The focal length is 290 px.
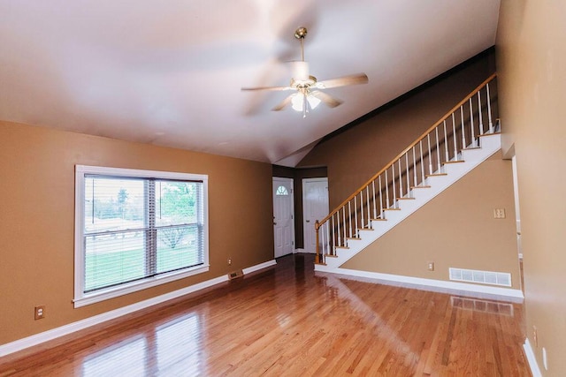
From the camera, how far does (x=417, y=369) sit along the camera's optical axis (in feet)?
8.03

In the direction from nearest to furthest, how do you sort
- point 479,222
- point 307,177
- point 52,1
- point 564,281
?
point 564,281 < point 52,1 < point 479,222 < point 307,177

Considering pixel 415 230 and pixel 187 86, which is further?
pixel 415 230

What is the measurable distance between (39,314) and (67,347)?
0.51 meters

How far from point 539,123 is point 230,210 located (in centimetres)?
472

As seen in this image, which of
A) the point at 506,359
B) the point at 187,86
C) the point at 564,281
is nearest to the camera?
the point at 564,281

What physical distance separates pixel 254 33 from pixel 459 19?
2761 millimetres

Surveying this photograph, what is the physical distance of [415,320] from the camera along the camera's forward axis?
3.43 m

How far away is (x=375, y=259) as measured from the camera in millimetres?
5254

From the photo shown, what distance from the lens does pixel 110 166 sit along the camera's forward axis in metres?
3.78

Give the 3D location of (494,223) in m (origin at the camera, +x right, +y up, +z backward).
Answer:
(3.17, -0.53, -4.28)

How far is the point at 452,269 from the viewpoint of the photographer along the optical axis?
458 cm

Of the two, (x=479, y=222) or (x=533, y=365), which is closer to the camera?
(x=533, y=365)

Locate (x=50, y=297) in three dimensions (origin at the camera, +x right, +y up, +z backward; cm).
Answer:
(-261, -122, -321)

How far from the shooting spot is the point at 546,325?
195 centimetres

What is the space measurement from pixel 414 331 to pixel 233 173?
4.03 m

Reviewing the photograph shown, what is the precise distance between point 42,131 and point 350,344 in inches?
159

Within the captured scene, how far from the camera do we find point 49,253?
126 inches

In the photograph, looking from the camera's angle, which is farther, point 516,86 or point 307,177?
point 307,177

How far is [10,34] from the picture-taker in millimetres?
2150

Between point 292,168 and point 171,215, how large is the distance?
13.3 ft

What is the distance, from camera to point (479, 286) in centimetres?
436

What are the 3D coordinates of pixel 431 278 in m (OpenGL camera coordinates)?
(2.46, -1.50, -4.75)
